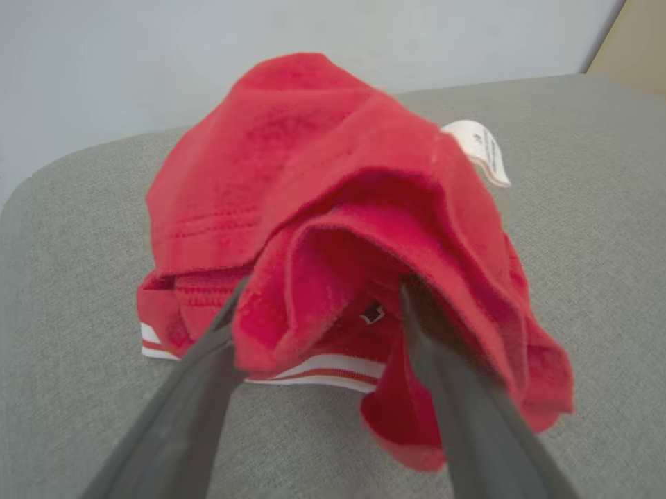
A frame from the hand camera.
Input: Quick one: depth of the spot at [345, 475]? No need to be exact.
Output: 11 cm.
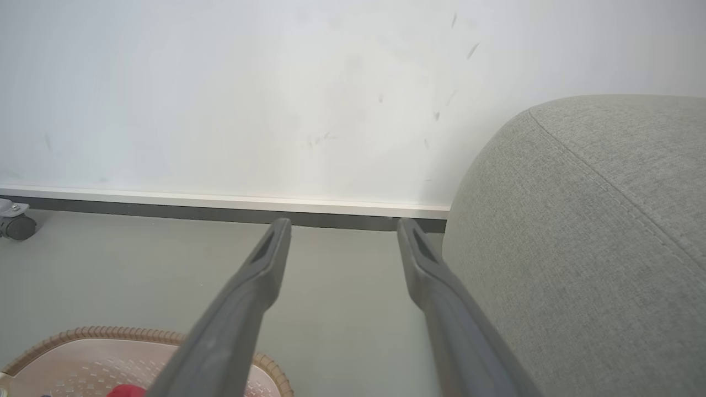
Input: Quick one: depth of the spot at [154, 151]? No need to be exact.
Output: 50 cm.
